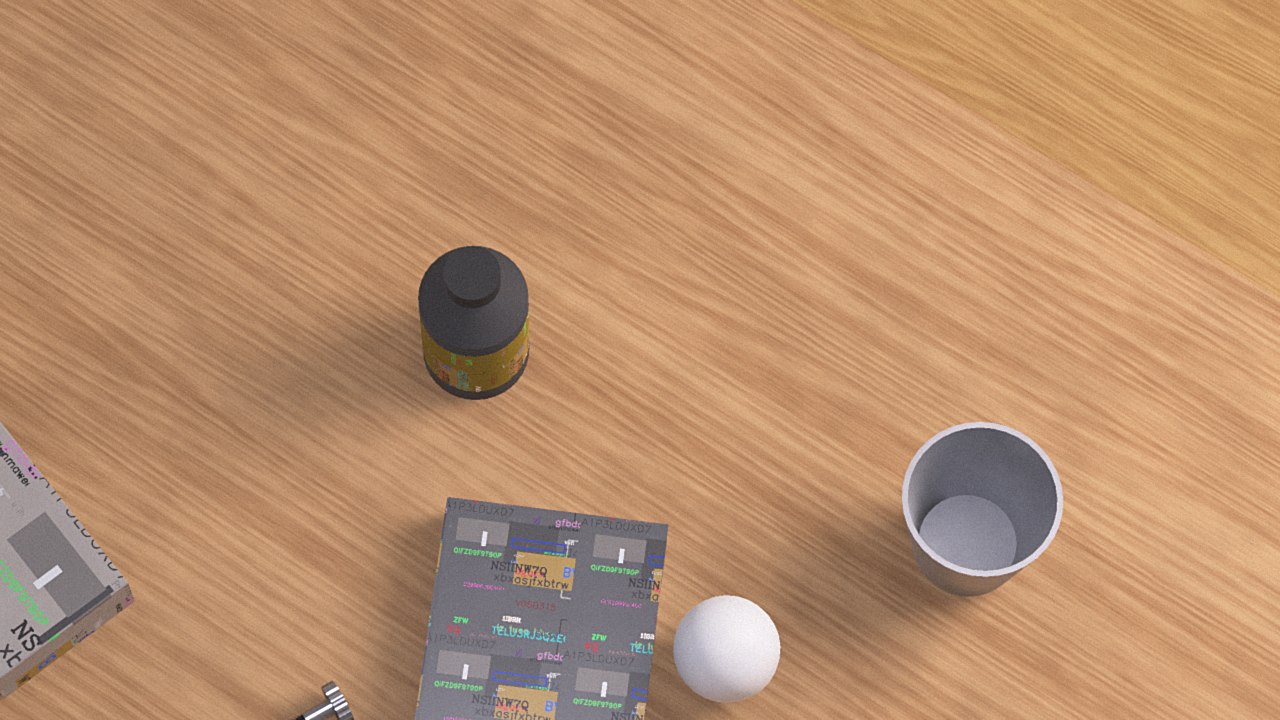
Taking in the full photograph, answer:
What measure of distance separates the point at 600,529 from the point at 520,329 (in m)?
0.12

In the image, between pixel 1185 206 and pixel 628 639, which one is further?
pixel 1185 206

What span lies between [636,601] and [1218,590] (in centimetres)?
31.7

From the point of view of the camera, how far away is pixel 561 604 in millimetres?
2135

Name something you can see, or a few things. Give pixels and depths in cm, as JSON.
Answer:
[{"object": "cup", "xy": [979, 506], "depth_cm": 218.4}]

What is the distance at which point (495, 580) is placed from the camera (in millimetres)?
2139

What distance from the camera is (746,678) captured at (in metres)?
2.11

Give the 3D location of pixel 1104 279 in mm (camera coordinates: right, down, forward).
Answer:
(258, -45, 2232)

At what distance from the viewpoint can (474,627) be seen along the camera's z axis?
6.989 ft

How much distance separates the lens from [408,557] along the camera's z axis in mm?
2172

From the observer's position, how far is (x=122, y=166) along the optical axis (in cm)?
224.2

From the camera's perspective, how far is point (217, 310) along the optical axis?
7.269 feet

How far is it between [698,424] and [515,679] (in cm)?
18.3

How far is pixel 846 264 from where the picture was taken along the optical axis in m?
2.23

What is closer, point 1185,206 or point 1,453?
point 1,453

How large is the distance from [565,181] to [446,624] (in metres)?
0.27

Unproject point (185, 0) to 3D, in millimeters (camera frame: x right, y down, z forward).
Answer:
(-257, -204, 2276)
